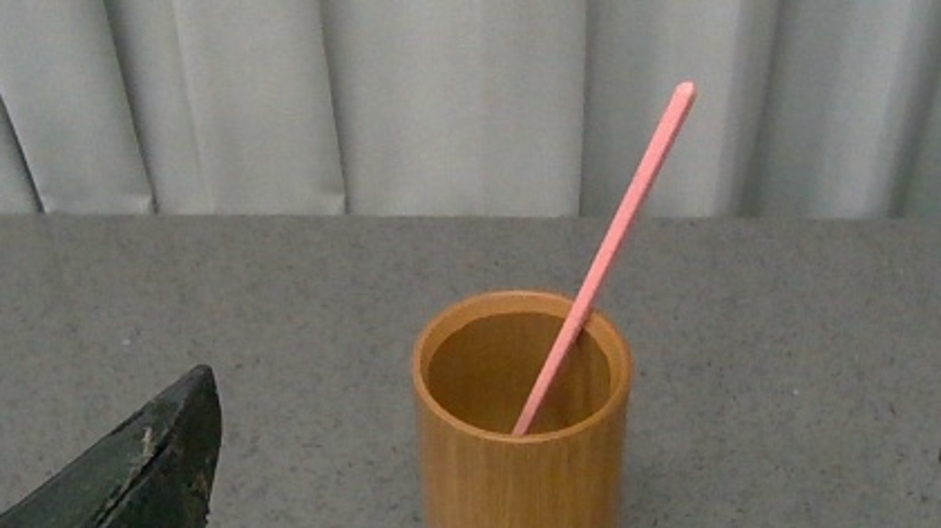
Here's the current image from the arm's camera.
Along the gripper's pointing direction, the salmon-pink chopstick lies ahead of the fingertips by 22.2 centimeters.
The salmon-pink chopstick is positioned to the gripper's right.
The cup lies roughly 22.6 centimeters from the fingertips.
